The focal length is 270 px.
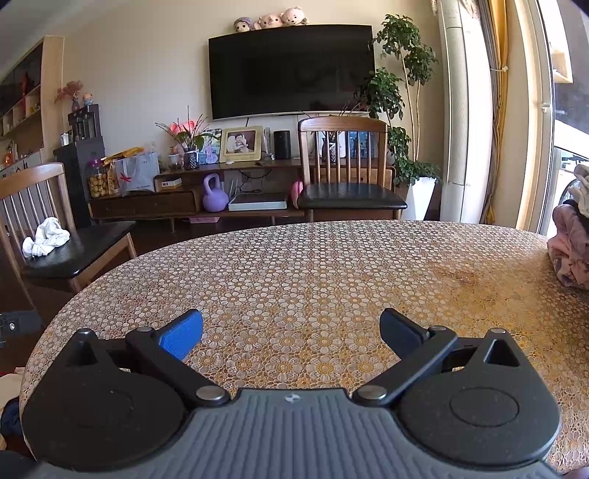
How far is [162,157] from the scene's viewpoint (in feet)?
6.620

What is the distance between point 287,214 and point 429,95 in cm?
128.1

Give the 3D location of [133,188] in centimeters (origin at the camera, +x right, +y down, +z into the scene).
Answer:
(-120.1, -44.5, 180.5)

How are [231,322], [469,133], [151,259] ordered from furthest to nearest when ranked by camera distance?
[469,133] → [151,259] → [231,322]

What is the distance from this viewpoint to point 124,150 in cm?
204.2

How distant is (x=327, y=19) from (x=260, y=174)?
1301 millimetres

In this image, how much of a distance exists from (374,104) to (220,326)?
5.434 ft

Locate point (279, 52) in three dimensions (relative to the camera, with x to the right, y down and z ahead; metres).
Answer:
(-0.096, -1.353, 1.564)

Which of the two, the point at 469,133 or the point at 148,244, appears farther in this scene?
the point at 148,244

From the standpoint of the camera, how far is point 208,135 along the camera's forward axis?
6.234 feet

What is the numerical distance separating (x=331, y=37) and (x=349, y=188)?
47.03 inches

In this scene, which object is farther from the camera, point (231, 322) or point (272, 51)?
point (272, 51)

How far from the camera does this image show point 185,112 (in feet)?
6.098

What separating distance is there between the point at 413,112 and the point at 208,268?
1689 millimetres

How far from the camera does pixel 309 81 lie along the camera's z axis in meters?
1.643

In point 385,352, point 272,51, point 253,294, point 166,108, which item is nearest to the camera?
point 385,352

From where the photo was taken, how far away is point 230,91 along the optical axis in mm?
1736

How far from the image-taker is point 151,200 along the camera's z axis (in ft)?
6.068

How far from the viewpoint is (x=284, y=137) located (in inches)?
71.34

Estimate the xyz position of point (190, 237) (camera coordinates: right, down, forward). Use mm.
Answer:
(-749, -76, 1917)

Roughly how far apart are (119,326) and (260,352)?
0.772 ft

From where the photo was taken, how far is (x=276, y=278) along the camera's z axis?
1.591 feet

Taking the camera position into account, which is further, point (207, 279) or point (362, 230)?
point (362, 230)
